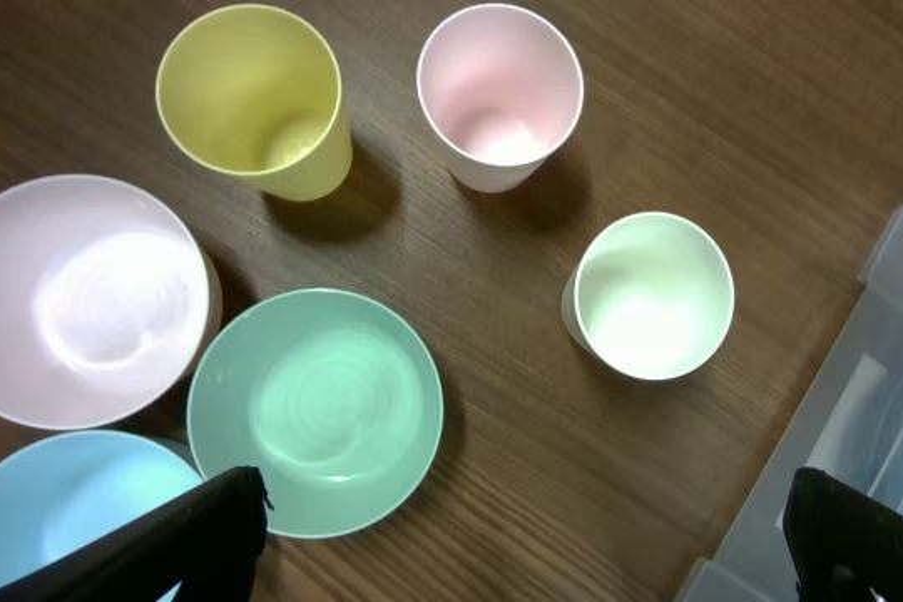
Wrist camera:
Prompt: How far in front of the end effector tip, along its axis, is the pale pink bowl seen at column 106, row 285? (in centimeters)
Response: 20

Prompt: Does reaching the yellow cup mean moving the hand left or right?
Response: left

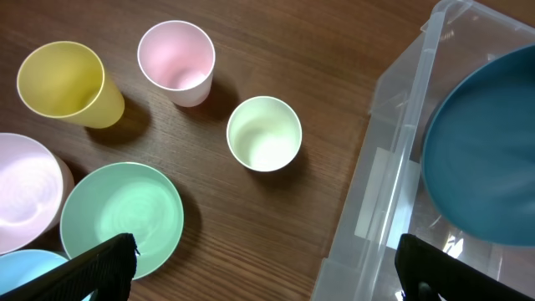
Prompt: How far in front of the end effector tip, along its axis, is the blue bowl seen at column 478, row 157? (in centimeters)
Response: 21

Prompt: Does reaching the blue bowl seen at column 478, row 157 mean moving the hand left or right?
Response: right

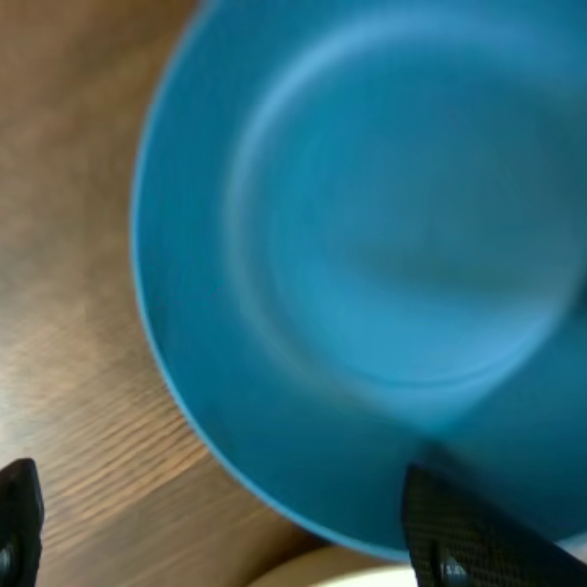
Prompt: How far in front of the end effector tip, along its axis, is the blue bowl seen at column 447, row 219? (in centimeters)
Response: 12

Prompt: Does reaching the blue bowl mean moving the hand left or right?
Response: right

